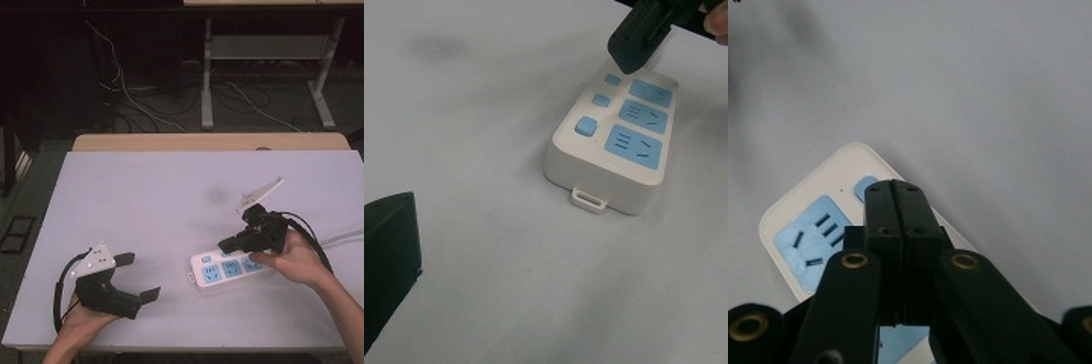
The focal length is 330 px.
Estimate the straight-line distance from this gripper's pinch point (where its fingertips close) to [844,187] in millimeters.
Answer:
49

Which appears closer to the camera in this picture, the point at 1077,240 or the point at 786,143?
the point at 1077,240

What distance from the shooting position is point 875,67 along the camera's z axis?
0.22 metres

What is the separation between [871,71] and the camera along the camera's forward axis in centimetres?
22.3

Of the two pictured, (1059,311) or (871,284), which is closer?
(871,284)

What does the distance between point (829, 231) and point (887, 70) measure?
12.4 cm

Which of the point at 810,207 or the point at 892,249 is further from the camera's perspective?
the point at 810,207

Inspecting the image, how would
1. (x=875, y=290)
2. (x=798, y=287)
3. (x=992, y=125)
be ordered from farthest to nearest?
(x=992, y=125), (x=798, y=287), (x=875, y=290)

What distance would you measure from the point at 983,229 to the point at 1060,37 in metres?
0.13

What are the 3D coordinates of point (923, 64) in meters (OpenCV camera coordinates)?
(0.007, -0.077, 0.218)

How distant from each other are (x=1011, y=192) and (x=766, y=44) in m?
0.22

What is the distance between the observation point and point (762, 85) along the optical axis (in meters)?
0.23

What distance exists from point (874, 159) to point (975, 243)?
0.06m

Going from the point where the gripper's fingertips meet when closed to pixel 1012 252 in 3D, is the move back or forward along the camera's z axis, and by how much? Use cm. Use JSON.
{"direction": "forward", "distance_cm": 5.0}

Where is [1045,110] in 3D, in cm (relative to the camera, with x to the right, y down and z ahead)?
(7.2, -3.9, 19.2)

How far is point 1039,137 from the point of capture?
0.18 meters

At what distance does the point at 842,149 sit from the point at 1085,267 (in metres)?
0.12

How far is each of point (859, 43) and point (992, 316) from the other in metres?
0.22

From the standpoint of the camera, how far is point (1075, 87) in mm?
195

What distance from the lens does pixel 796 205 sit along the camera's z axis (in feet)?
0.51

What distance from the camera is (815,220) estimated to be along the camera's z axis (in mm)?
151

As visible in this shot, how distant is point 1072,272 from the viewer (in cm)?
15.6

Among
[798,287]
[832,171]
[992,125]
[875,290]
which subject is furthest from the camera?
[992,125]

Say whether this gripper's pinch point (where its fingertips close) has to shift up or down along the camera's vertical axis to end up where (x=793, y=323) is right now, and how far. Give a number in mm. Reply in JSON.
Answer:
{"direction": "down", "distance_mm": 19}

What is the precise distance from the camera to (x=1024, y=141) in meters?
0.18

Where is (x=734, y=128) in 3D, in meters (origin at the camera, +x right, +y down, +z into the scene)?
(-0.127, -0.039, 0.222)

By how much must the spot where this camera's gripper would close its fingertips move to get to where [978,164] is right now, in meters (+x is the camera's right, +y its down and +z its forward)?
(0.045, -0.016, 0.071)
